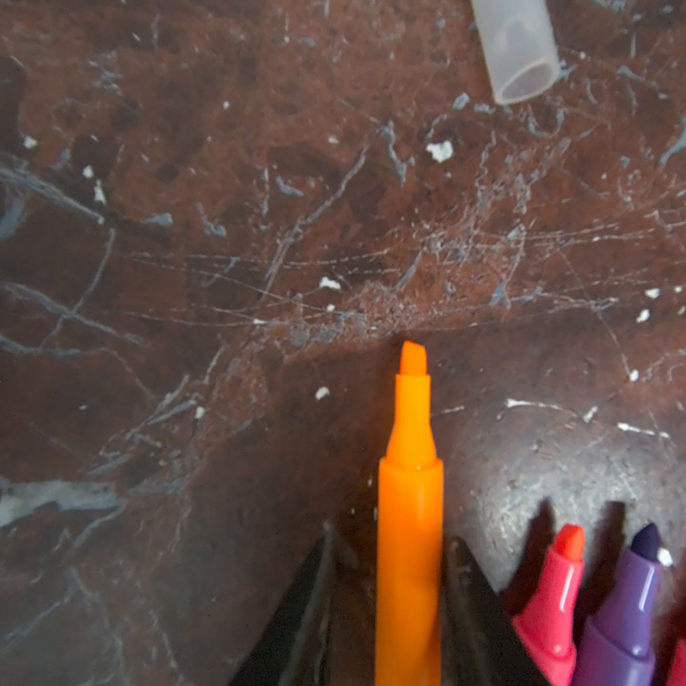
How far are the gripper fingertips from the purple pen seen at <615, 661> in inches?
~2.2 inches
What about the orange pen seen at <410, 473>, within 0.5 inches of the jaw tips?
no
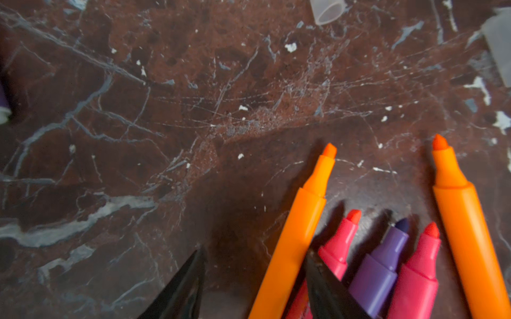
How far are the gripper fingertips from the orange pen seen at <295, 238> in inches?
~1.0 inches
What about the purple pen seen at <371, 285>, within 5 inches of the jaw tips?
yes
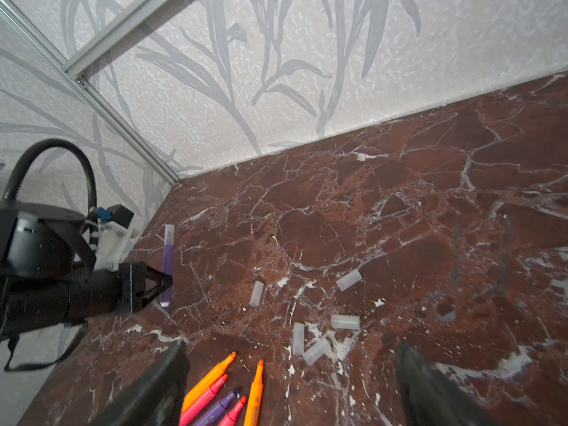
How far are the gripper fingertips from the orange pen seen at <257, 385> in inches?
~10.7 inches
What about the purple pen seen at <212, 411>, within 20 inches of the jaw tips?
yes
